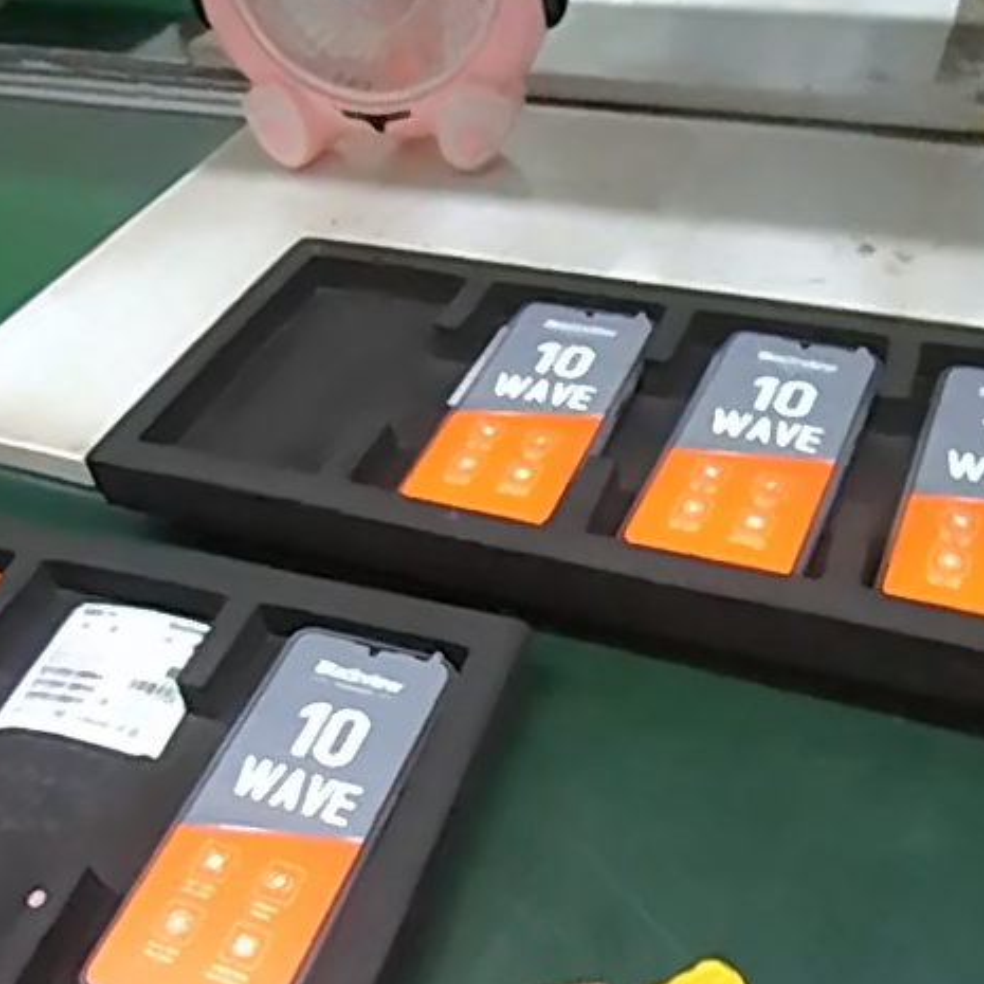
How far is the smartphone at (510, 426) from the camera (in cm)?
58.7
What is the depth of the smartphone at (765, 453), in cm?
55.0
